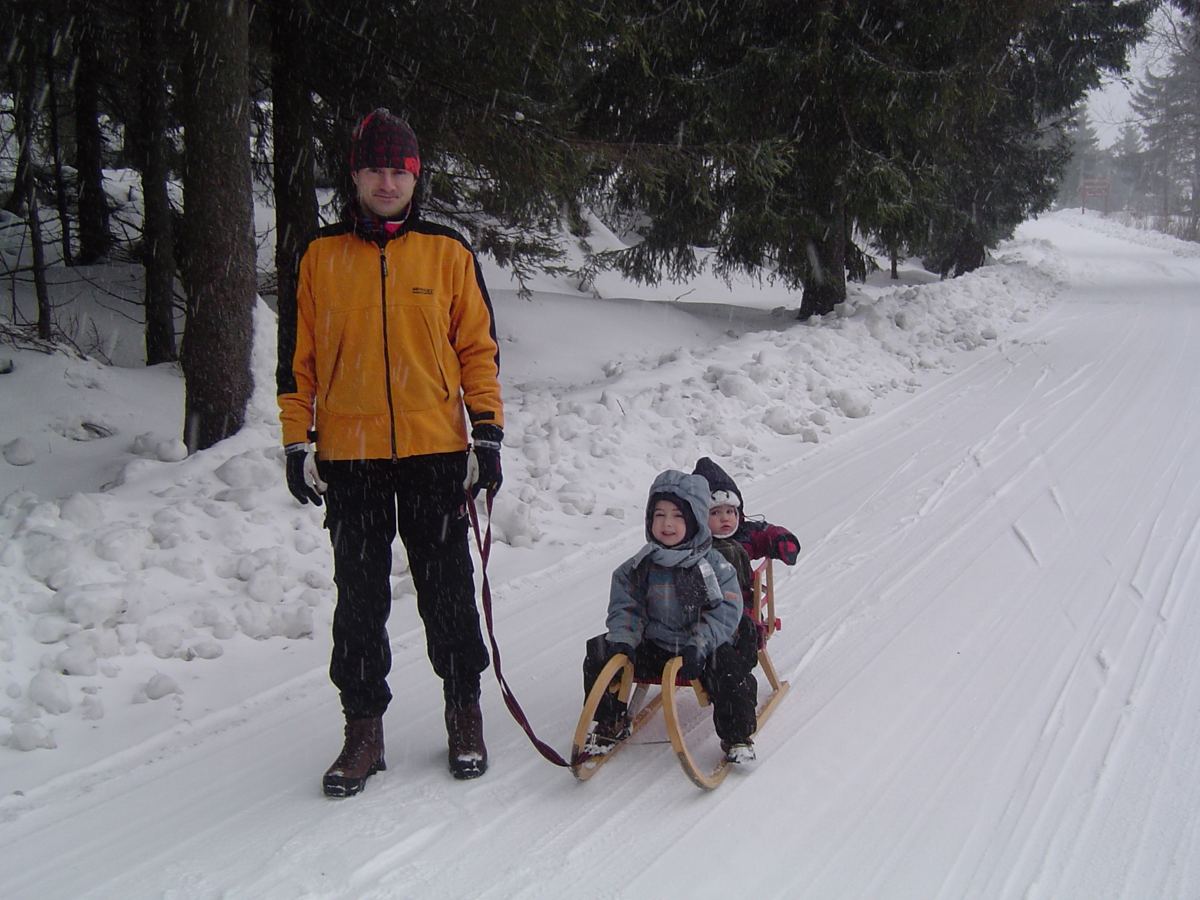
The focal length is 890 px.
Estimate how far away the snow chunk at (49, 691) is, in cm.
338.5
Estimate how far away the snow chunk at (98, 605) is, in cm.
382.6
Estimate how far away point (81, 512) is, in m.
4.426
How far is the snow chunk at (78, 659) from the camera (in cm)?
357.8
